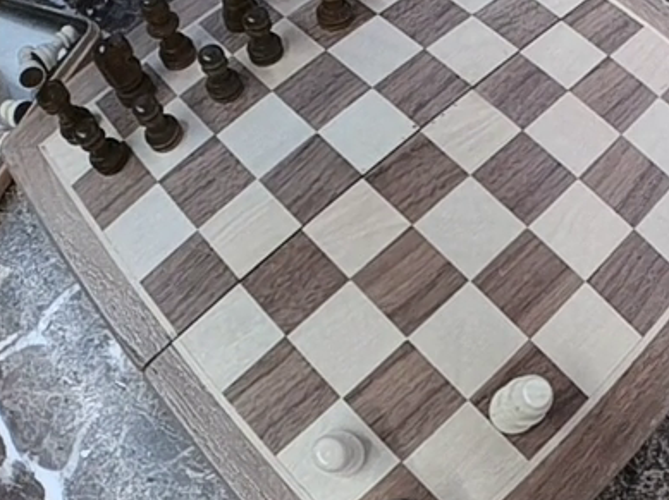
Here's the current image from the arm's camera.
<question>which is nearer, the spot at (203, 442) or the spot at (391, 141)</question>
<answer>The spot at (203, 442).</answer>
<question>What is the distance between the camera and the spot at (343, 182)?</question>
<answer>Roughly 22.6 cm.</answer>
<question>Estimate how far from the lens the spot at (640, 456) is.</question>
<answer>Roughly 20.3 cm.</answer>
<question>Report the depth value at the spot at (420, 133).</question>
<answer>Roughly 23.0 cm.</answer>
<question>What's the distance to the spot at (341, 40) from the camera position?</question>
<answer>Roughly 25.1 cm.</answer>
